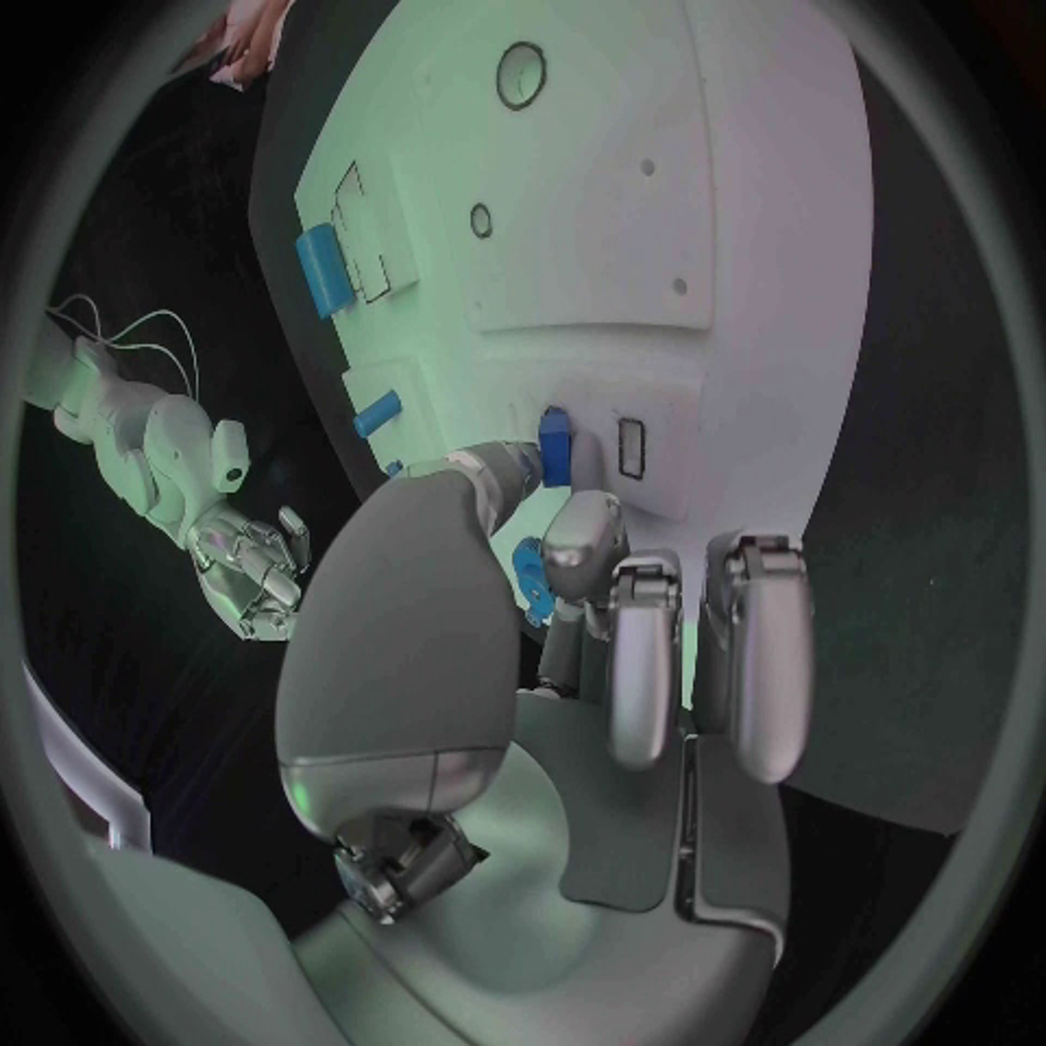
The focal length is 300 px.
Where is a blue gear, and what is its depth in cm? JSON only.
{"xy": [528, 565], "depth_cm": 22.2}
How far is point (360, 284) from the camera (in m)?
0.152
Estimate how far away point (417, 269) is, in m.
0.141
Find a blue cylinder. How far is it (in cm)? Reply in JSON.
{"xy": [386, 408], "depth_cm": 19.9}
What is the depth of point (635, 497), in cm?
13.3
